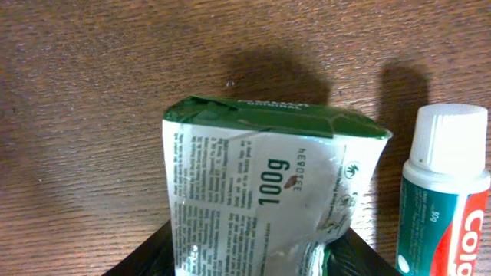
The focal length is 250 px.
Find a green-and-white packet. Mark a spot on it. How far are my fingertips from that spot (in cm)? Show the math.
Where the fingertips would meet: at (242, 228), depth ≈ 9.5 cm
Green-and-white packet: at (261, 184), depth ≈ 5.9 cm
Forward = object depth - fingertip depth = 5.9 - 9.5 = -3.6 cm
Right of the fingertips ≈ 0.4 cm
Down from the fingertips ≈ -2.4 cm
Total distance = √(forward² + right² + down²) = √((-3.6)² + 0.4² + (-2.4)²) = 4.3 cm
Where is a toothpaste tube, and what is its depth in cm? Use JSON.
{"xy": [441, 200], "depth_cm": 7.3}
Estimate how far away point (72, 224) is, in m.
0.10
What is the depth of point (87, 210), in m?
0.10
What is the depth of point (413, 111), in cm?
8.8
